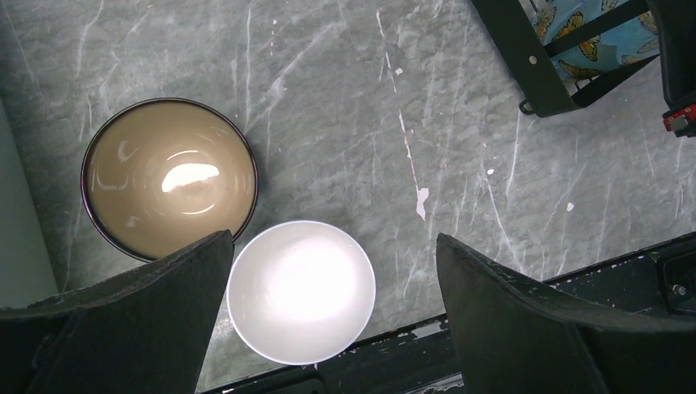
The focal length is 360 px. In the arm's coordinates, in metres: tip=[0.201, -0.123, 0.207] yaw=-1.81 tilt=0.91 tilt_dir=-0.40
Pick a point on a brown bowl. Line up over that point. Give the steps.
Brown bowl: pixel (170, 174)
Going straight down, the gripper lands at: (305, 221)
Error right in the image: about -0.114 m
Error up in the image: about 0.039 m
Image right, in the arm's axes = (cos(yaw), sin(yaw)) = (cos(-1.81), sin(-1.81)) = (-0.237, -0.972)
Image up, in the arm's axes = (-sin(yaw), cos(yaw)) = (0.972, -0.237)
Move = error right * image right + error up * image up = -0.114 * (-0.237, -0.972) + 0.039 * (0.972, -0.237) = (0.065, 0.102) m
New position = tip + move = (0.201, -0.123) + (0.065, 0.102) = (0.266, -0.021) m
Length of the move = sqrt(0.065^2 + 0.102^2) = 0.121 m
Lined up already (within 0.02 m)? 0.121 >= 0.02, so no
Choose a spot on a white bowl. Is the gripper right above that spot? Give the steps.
White bowl: pixel (300, 285)
Going straight down, the gripper lands at: (305, 221)
Error right in the image: about 0.000 m
Error up in the image: about -0.062 m
Image right, in the arm's axes = (cos(yaw), sin(yaw)) = (cos(-1.81), sin(-1.81)) = (-0.237, -0.972)
Image up, in the arm's axes = (-sin(yaw), cos(yaw)) = (0.972, -0.237)
Move = error right * image right + error up * image up = 0.000 * (-0.237, -0.972) + (-0.062) * (0.972, -0.237) = (-0.060, 0.015) m
New position = tip + move = (0.201, -0.123) + (-0.060, 0.015) = (0.141, -0.108) m
Length of the move = sqrt((-0.060)^2 + 0.015^2) = 0.062 m
Lined up (within 0.02 m)? 0.062 >= 0.02, so no
